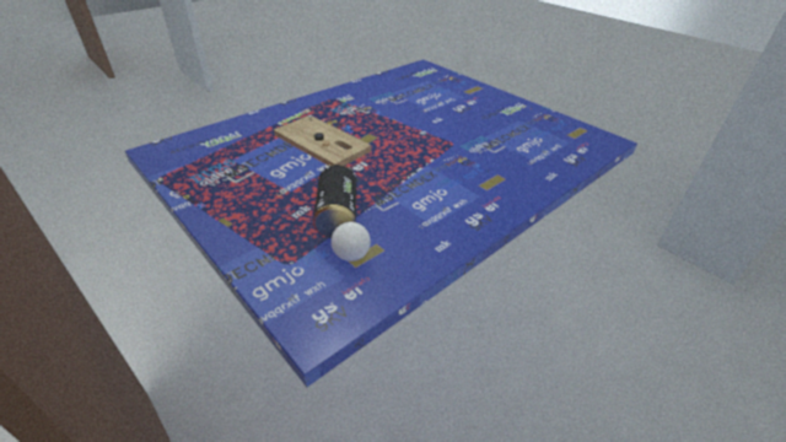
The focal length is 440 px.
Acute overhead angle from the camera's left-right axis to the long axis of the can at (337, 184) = 87°
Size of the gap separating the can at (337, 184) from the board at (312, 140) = 0.080 meters
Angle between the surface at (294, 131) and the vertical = 89°
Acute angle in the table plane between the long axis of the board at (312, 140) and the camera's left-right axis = 42°
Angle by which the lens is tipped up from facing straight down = 50°
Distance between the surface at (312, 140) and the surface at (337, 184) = 0.248 meters
